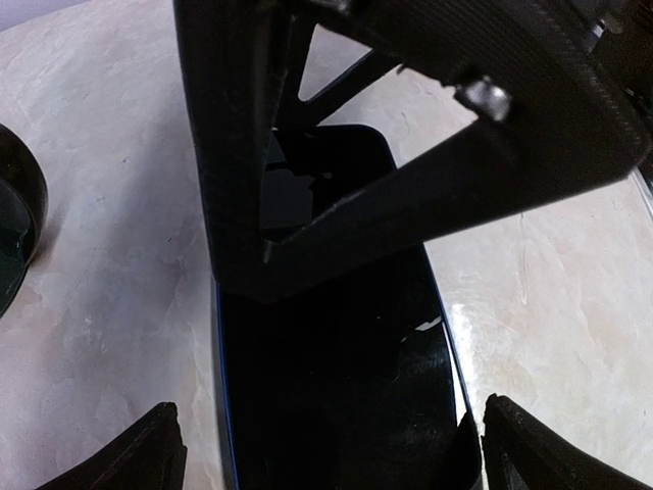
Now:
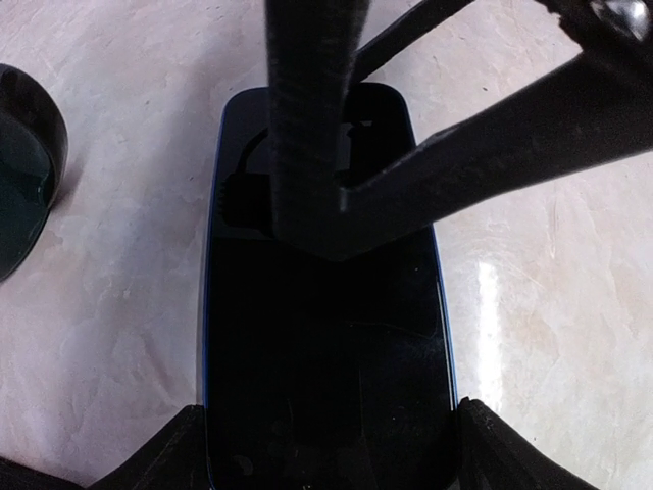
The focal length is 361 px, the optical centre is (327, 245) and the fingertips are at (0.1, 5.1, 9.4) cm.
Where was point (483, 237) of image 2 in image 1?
[456, 289]
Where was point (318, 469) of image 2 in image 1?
out of view
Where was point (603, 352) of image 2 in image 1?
[580, 388]
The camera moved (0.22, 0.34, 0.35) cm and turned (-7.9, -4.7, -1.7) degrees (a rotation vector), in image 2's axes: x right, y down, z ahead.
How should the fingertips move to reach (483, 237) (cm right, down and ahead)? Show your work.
Same point in image 1: (456, 289)
Lens distortion: small
Corrected for the turn = (456, 289) rotated by (7.9, 4.7, 1.7) degrees = (489, 244)
Disparity in y = 244 - 237 = 7 px, too small to triangulate
Depth by eye ≈ 11.7 cm
Right of the camera ≈ 5.4 cm
Down from the camera ≈ -0.3 cm
From the fingertips = (right, down, depth) - fingertips = (5.4, -0.3, 11.7) - (0.1, 5.1, 9.4) = (5.3, -5.4, 2.3) cm
Between the fingers? no
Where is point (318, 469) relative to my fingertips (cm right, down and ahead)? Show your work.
Same point in image 1: out of view, so can't triangulate
Depth by eye ≈ 8.5 cm
Right of the camera ≈ -0.3 cm
Down from the camera ≈ 6.1 cm
From the fingertips = (right, down, depth) - fingertips = (-0.3, 6.1, 8.5) - (0.1, 5.1, 9.4) = (-0.4, 1.0, -0.9) cm
Between the fingers? yes
